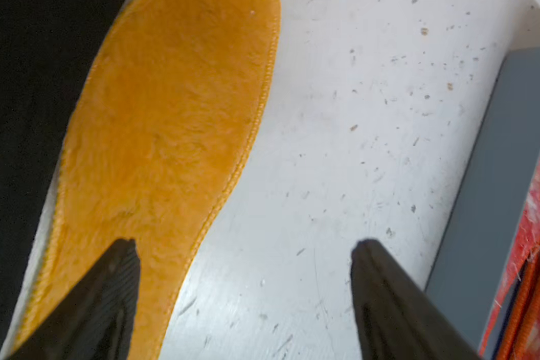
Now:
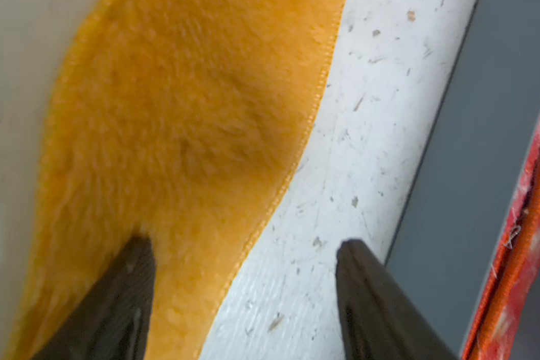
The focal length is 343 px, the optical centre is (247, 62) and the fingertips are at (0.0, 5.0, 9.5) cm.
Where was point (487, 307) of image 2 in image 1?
[520, 321]
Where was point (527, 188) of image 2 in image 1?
out of view
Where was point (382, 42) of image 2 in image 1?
[430, 103]
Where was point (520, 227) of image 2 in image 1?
out of view
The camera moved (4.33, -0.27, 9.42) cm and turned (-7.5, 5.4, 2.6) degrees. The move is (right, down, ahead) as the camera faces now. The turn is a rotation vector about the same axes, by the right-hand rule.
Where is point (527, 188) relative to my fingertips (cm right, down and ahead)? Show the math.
Same point in image 1: out of view, so can't triangulate
Depth ≈ 19.9 cm
Right of the camera ≈ 16.3 cm
Down from the camera ≈ 6.9 cm
From the fingertips = (right, down, depth) - fingertips = (16.3, 6.9, 19.9) - (0.0, 5.0, 9.5) = (16.3, 1.9, 10.4) cm
If I closed now, would that point be between the fingertips? no
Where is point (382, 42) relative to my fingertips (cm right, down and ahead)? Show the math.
Same point in image 1: (430, 103)
Lens distortion: small
Corrected for the turn = (430, 103) rotated by (7.5, -5.4, -2.6) degrees = (390, 50)
Parallax in x = 390 - 382 = 8 px, too small to triangulate
Depth ≈ 14.3 cm
Right of the camera = (x - centre x) * depth / focal length = (382 - 247) * 14.3 / 343 = 5.6 cm
Down from the camera = (y - centre y) * depth / focal length = (42 - 62) * 14.3 / 343 = -0.8 cm
From the fingertips = (right, down, depth) - fingertips = (5.6, -0.8, 14.3) - (0.0, 5.0, 9.5) = (5.6, -5.8, 4.8) cm
If I closed now, would that point be between the fingertips? no
